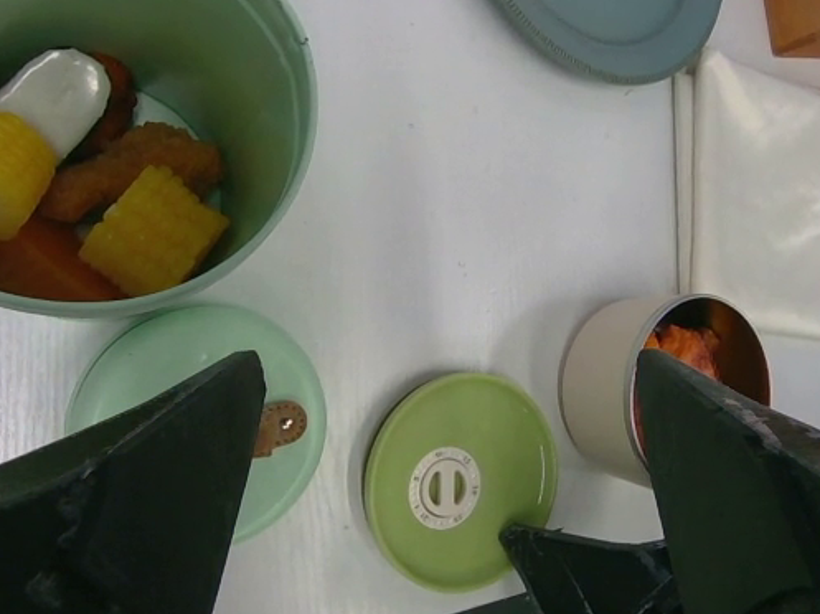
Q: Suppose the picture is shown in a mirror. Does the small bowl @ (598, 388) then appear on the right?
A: no
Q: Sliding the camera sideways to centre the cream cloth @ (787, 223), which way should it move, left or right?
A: right
